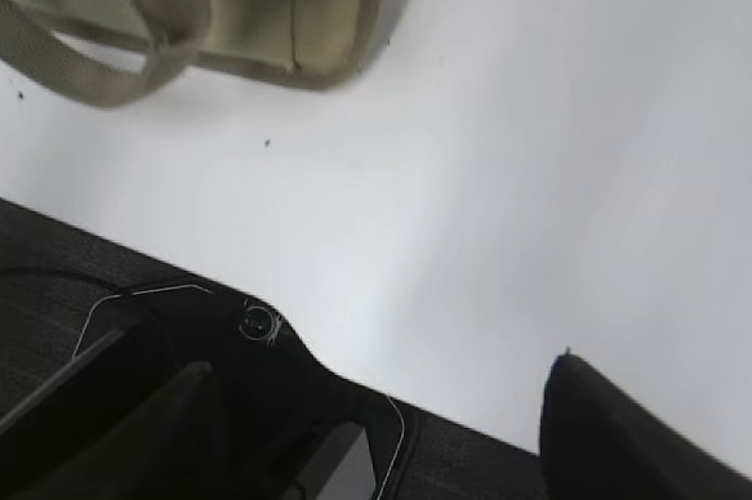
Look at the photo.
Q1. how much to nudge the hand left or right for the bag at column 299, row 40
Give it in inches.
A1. About 1.5 inches left.

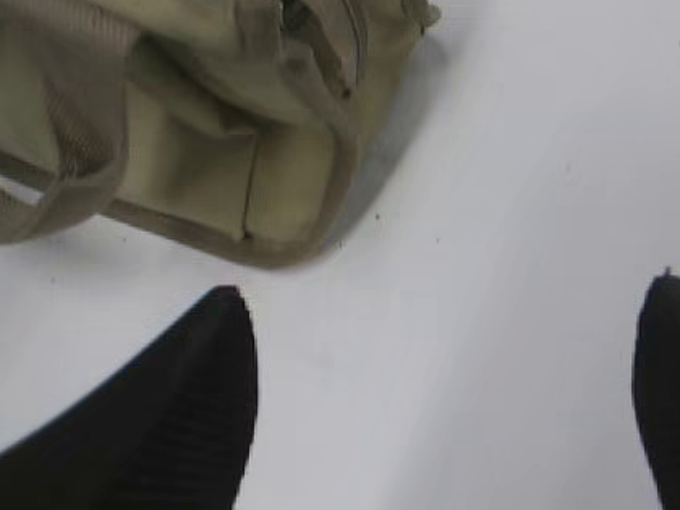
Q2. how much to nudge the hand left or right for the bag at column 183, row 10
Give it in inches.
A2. About 2.7 inches left.

